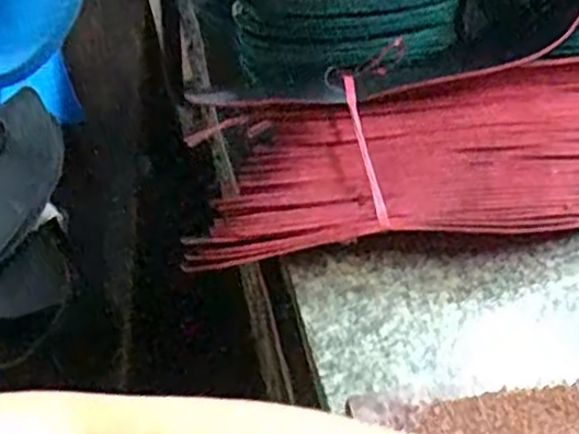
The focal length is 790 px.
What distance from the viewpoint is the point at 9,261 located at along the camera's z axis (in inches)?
29.82

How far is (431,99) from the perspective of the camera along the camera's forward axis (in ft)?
1.59

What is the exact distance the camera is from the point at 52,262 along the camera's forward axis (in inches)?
30.56

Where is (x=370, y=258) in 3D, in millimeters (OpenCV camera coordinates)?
(49, 25, 477)

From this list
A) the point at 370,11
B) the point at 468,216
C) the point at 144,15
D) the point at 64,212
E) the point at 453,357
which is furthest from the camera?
the point at 144,15

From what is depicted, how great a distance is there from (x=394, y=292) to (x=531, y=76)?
0.17 m

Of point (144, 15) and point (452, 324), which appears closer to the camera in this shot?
point (452, 324)

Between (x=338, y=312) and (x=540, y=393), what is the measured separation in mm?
118

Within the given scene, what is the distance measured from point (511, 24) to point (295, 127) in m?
0.18

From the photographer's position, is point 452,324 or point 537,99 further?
point 537,99

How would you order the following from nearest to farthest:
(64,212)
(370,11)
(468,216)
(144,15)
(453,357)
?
(453,357) < (468,216) < (370,11) < (64,212) < (144,15)

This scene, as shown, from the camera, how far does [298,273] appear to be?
0.47 metres

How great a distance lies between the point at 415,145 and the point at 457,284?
0.09 meters

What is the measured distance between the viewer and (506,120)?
1.599 feet

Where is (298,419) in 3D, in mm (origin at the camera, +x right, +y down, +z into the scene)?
(3, 71, 276)

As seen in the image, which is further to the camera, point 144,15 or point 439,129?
point 144,15

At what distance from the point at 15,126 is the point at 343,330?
487mm

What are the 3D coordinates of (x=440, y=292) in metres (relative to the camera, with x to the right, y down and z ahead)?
(0.088, 0.044, 0.457)

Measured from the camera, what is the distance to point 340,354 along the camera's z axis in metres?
0.42

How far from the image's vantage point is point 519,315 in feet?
1.47

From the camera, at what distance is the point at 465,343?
429mm

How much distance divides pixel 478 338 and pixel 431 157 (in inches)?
4.43

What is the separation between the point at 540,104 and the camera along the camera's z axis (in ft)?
1.61
